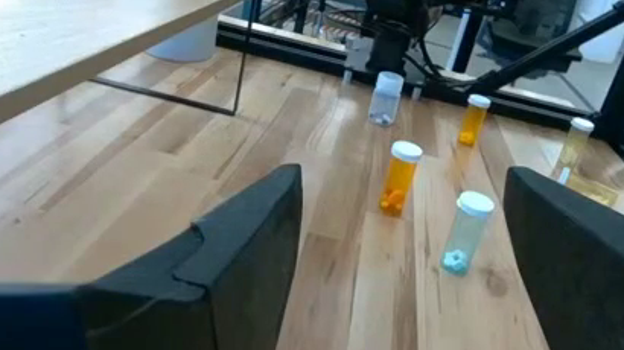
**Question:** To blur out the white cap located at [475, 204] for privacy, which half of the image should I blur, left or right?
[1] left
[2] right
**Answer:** [2] right

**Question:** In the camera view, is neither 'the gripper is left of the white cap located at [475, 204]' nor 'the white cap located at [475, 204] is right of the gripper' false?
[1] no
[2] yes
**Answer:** [2] yes

